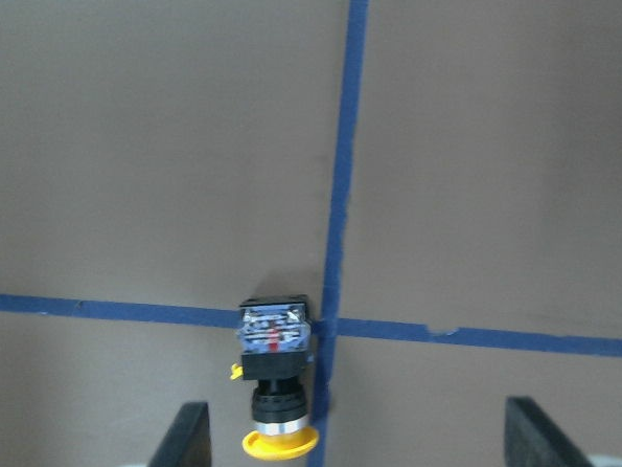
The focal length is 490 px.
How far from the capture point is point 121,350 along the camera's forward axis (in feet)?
0.891

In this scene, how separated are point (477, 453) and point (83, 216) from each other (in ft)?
0.832

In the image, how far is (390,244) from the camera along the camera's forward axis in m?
0.261

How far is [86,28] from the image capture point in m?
0.261

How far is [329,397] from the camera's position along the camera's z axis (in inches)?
10.56

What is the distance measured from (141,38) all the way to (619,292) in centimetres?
28.9

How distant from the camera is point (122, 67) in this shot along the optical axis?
26.1cm

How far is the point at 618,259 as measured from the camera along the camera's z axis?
25.6 cm

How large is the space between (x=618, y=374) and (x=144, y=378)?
0.854 feet

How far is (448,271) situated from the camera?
10.26 inches

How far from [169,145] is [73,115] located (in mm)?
55

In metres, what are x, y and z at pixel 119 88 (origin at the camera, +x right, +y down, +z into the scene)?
(-0.103, -0.078, 0.262)

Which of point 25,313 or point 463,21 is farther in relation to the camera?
point 25,313

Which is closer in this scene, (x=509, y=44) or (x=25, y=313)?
(x=509, y=44)

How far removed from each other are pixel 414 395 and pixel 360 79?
17.3cm

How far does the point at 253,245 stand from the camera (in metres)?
0.265

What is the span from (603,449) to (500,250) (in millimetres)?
125

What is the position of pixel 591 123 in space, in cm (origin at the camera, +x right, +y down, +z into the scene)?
(14.7, -5.8, 25.2)

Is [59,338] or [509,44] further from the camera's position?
[59,338]

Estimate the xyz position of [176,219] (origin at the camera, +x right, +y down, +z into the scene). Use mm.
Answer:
(-73, -8, 266)

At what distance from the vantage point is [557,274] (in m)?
0.258
